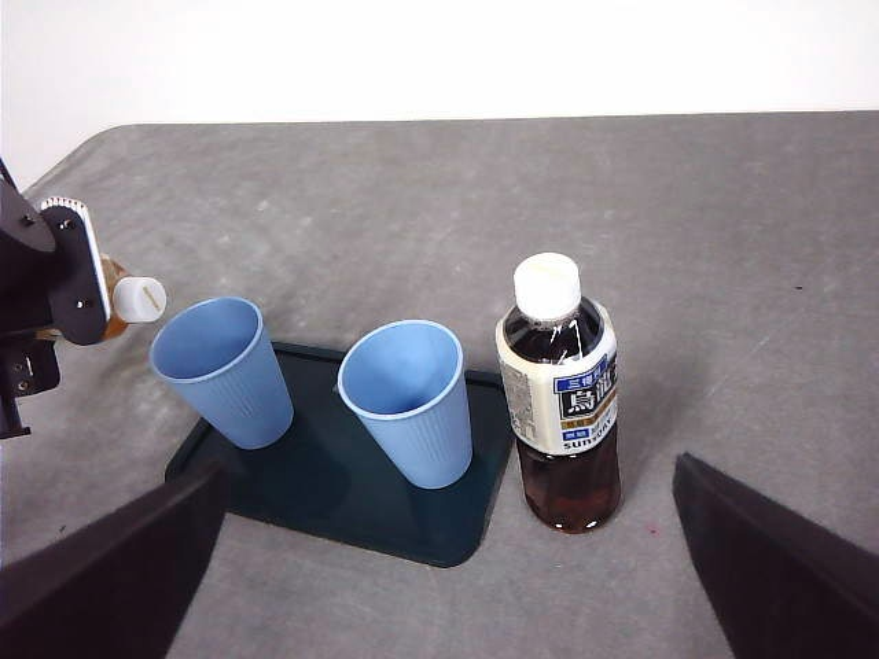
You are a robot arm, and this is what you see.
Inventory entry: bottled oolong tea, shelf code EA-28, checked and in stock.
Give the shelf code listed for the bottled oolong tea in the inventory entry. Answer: The shelf code listed is EA-28.
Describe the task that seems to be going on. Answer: A robot gripper holding a bottle near the cups seems to be serving or pouring drinks.
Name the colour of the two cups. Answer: The two cups are light blue.
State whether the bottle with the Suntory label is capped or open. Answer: The bottle with the Suntory label is capped.
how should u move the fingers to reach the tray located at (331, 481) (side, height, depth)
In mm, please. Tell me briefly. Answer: Approximately 91 mm to the left, 208 mm down and 293 mm forward.
